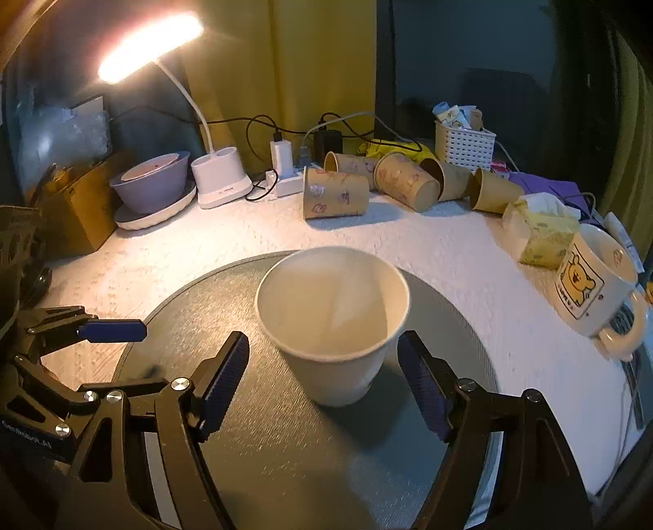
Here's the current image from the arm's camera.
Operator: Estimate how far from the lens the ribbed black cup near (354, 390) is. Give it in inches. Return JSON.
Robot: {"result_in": null}
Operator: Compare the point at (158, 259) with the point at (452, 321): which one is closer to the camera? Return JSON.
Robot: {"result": "point at (452, 321)"}
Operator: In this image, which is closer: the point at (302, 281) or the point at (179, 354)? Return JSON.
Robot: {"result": "point at (302, 281)"}
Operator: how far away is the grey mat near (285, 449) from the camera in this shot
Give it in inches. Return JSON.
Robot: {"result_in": 4.9}
